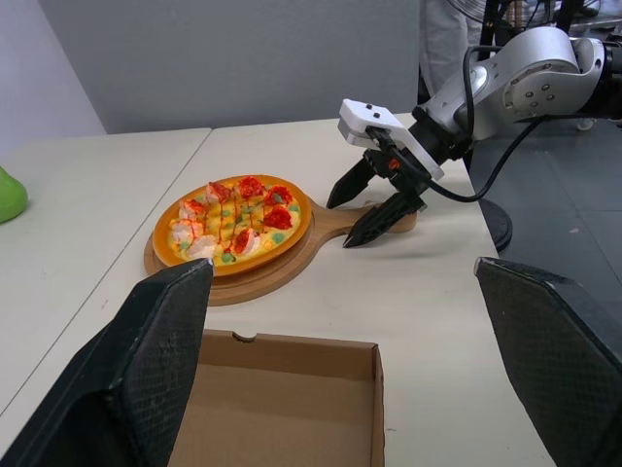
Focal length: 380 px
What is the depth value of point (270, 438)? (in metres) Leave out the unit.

0.240

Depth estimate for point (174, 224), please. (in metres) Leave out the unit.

0.383

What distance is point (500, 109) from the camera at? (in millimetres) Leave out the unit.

309

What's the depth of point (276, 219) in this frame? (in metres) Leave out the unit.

0.366

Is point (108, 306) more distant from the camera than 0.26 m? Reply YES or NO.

YES.

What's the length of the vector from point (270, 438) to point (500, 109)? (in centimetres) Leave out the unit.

30.1

